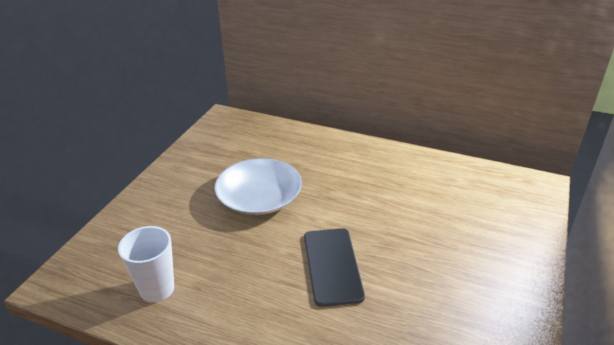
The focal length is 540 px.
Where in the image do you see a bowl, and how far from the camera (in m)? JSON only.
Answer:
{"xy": [258, 186], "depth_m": 1.005}

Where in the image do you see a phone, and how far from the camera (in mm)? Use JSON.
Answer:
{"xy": [333, 267], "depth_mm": 836}

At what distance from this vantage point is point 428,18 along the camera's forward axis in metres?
1.03

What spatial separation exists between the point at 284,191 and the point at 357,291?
265 mm

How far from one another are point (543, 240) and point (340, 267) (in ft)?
1.12

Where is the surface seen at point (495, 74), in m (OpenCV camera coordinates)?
(0.361, -0.189, 1.045)

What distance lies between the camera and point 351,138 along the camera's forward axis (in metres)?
1.14

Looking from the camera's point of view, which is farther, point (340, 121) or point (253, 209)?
point (340, 121)

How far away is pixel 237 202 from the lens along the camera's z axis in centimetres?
96.8

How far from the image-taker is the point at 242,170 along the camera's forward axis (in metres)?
1.02

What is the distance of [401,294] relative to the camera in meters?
0.80

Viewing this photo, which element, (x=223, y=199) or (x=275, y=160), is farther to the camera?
(x=275, y=160)

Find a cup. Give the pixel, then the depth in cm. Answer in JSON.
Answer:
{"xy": [151, 271], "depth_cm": 75.0}

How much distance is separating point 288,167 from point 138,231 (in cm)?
32.0

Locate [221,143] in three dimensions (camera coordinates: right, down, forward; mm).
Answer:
(-177, -60, 1129)

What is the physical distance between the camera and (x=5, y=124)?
254.2cm

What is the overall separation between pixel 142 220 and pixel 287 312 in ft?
1.07

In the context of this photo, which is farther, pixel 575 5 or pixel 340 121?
pixel 340 121

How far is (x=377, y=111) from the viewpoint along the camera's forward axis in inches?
47.00

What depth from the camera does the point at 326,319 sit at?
76.9cm
